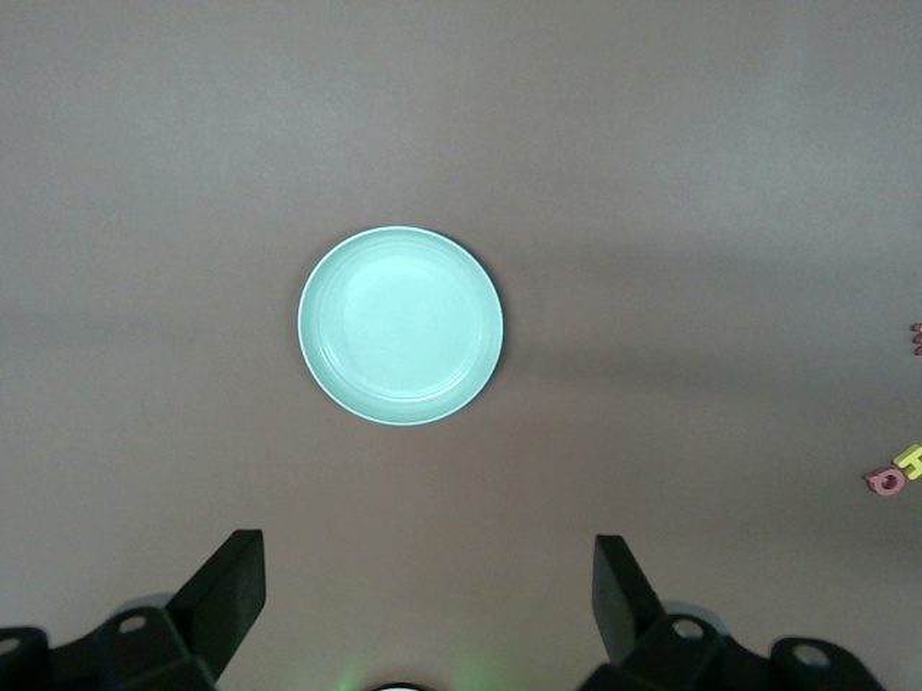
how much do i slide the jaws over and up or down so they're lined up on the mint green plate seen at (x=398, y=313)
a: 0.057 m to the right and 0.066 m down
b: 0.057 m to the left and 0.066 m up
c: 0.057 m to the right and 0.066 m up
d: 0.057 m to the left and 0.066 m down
b: 0.057 m to the left and 0.066 m up
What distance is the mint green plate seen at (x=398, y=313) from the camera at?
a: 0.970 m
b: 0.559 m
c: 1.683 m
b: 0.559 m
